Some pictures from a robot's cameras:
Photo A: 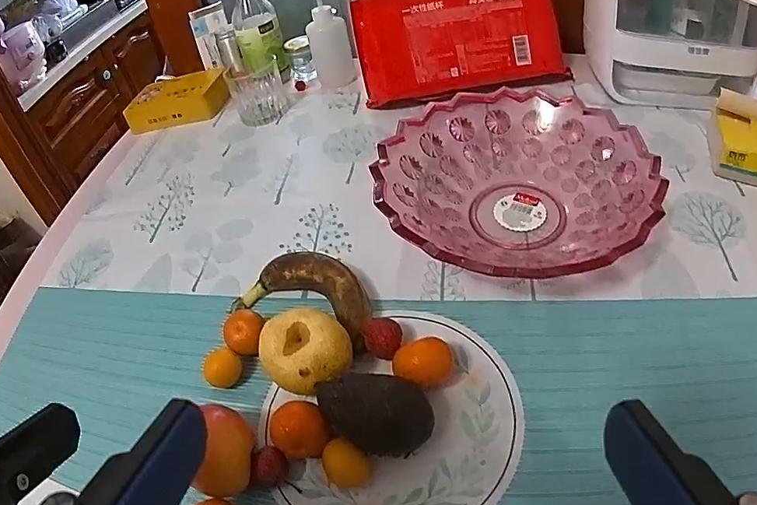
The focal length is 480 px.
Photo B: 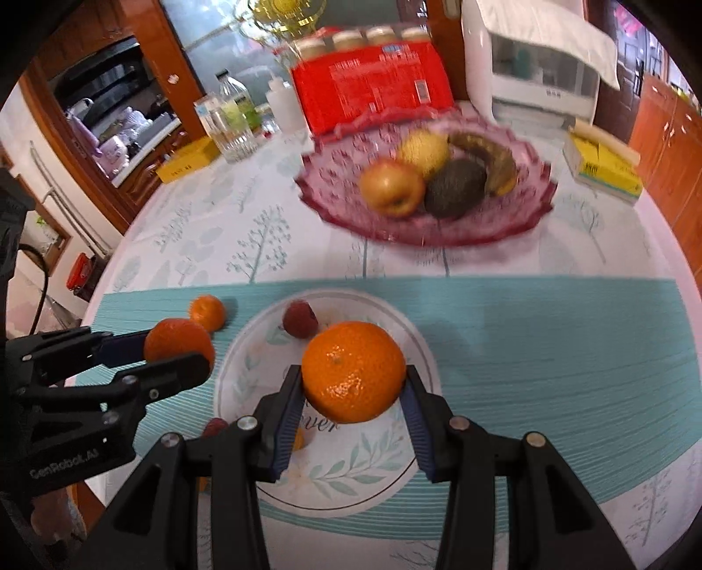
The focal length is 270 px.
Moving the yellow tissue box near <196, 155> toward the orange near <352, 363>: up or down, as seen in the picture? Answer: Down.
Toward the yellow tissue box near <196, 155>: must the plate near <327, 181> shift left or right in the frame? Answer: Left.
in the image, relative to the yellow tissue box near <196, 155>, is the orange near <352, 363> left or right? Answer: Right.
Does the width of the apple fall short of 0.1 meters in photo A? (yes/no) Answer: Yes.
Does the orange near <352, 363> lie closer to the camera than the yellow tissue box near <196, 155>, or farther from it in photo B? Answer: Closer.
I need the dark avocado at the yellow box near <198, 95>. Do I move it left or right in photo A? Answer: Left.
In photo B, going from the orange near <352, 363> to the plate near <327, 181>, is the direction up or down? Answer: Up.
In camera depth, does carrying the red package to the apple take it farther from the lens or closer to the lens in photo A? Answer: Closer.
